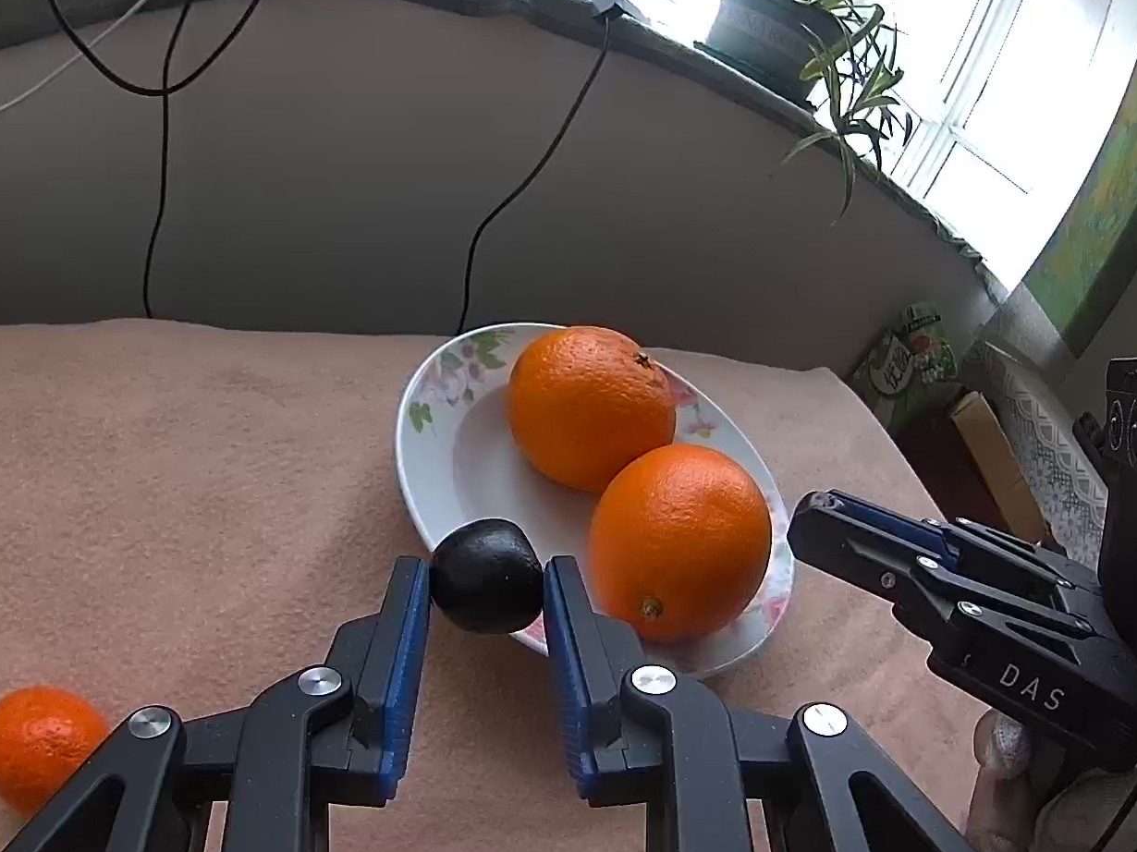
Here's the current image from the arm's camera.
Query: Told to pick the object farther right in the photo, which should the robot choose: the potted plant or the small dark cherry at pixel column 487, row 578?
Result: the potted plant
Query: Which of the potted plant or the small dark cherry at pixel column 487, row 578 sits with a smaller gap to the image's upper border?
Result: the potted plant
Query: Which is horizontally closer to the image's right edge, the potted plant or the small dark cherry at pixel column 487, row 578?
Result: the potted plant
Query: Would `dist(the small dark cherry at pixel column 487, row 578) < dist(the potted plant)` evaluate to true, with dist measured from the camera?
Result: yes
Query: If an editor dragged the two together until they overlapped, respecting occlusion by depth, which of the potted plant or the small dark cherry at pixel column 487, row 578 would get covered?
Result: the potted plant
